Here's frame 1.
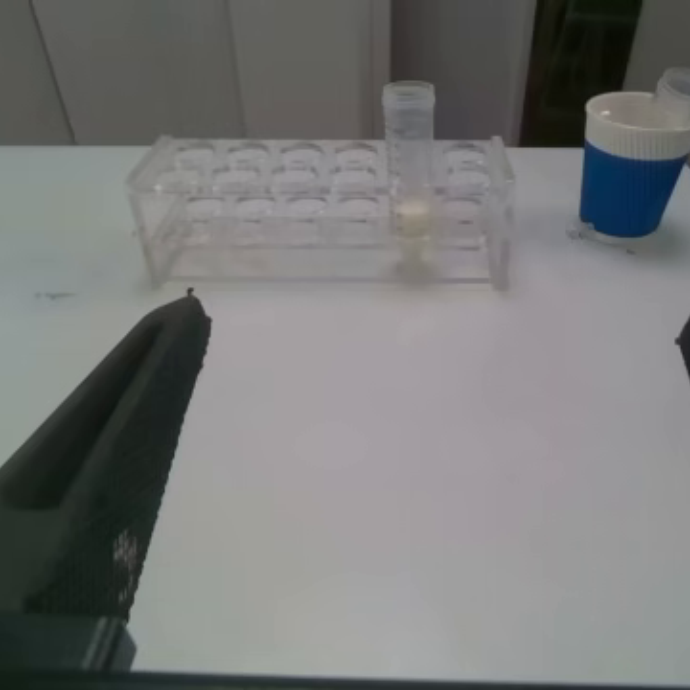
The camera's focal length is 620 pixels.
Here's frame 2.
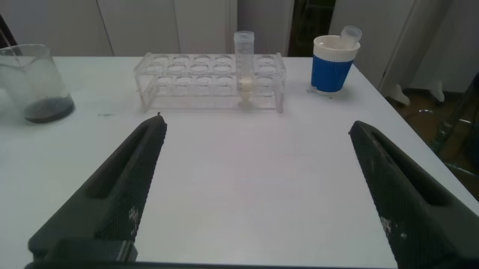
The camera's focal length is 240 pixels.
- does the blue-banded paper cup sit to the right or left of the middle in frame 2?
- right
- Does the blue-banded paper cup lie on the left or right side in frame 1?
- right
